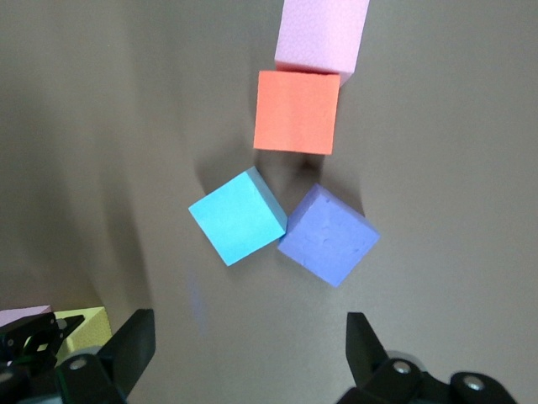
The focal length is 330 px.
**Question:** If I drag the purple block near (329, 236) straight toward the blue block near (239, 216), which way does it move in the image, right or left?
**Answer:** left

**Question:** Discarding the one that sits lower in the picture, which of the orange block near (296, 109) or the blue block near (239, 216) is kept?
**Answer:** the orange block

**Question:** Moving the blue block near (239, 216) only sideways to close the gap with the purple block near (329, 236), does it go right or left?
**Answer:** right

